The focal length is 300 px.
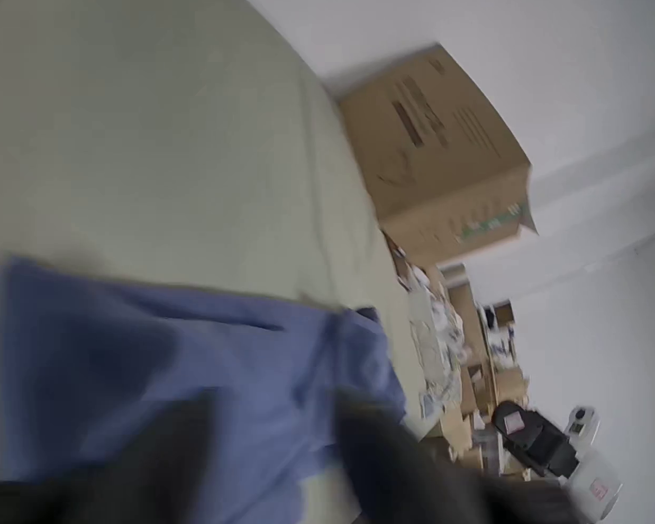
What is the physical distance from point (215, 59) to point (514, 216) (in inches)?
41.01

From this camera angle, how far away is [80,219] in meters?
0.134

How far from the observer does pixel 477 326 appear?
1752mm

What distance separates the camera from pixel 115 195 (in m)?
0.162

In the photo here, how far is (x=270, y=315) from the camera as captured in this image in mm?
259

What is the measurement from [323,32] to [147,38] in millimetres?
824

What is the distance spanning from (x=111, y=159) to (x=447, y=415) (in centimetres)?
149.3

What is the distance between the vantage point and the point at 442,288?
5.286 ft

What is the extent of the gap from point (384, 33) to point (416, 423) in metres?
1.206

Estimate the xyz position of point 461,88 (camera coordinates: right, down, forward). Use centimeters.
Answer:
(47.3, -57.7, 86.2)

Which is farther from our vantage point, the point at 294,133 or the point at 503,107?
the point at 503,107

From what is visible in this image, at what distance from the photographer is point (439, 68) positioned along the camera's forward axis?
91.9cm

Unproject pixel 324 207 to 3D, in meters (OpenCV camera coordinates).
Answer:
(-0.004, -0.091, 0.500)

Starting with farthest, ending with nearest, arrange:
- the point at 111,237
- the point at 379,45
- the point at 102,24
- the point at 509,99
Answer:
the point at 509,99
the point at 379,45
the point at 102,24
the point at 111,237

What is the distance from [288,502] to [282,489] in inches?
0.56

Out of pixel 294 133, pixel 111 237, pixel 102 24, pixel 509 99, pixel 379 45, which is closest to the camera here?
pixel 111 237

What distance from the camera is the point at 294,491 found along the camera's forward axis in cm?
20.7

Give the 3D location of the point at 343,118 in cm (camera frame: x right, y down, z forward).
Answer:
(7.5, -53.7, 106.2)

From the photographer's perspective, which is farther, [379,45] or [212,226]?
[379,45]

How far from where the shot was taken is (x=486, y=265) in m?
2.770

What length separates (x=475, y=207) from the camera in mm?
874

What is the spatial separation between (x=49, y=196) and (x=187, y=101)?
19.4 cm

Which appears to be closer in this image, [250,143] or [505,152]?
[250,143]
